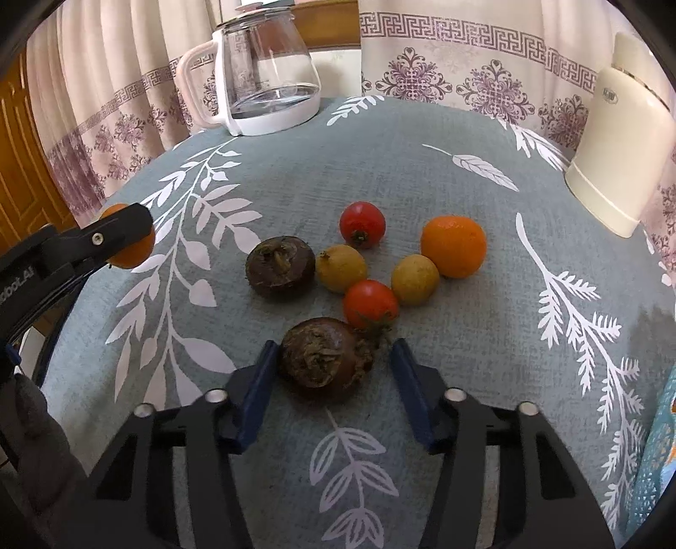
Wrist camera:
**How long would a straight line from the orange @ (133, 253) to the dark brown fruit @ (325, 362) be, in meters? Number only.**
0.111

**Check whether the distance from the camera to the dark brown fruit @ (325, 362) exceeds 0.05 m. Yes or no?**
yes

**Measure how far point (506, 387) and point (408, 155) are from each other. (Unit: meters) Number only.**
0.218

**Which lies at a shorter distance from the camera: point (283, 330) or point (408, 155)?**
point (283, 330)

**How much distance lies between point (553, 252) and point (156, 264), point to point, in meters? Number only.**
0.313

